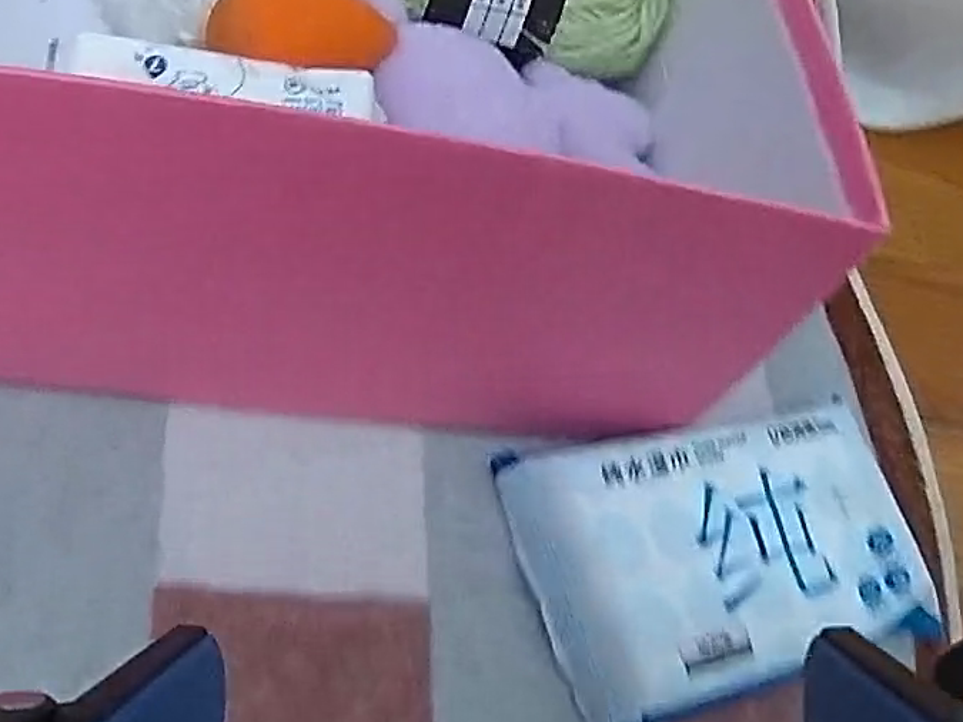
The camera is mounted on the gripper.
Input: From the camera's view, does putting your hand on the left side of the purple plush and pushing move the purple plush toward the blue-and-white wipes pack?
Output: yes
Input: If motion from the blue-and-white wipes pack's position to the orange ball's position continued one more equal step, would it end up to the left or right of the orange ball?
Output: left
Input: Suppose the image is mirrored across its vertical midline. Is the pink box located at <210, 254> then left or right of centre?
Output: right
Input: If you traced a finger across the picture starting from its right side, would it hit the orange ball after the purple plush?
Output: yes
Input: The pink box located at <210, 254> would vanish from the frame earliest under a pan in which direction, left or right?
Output: right
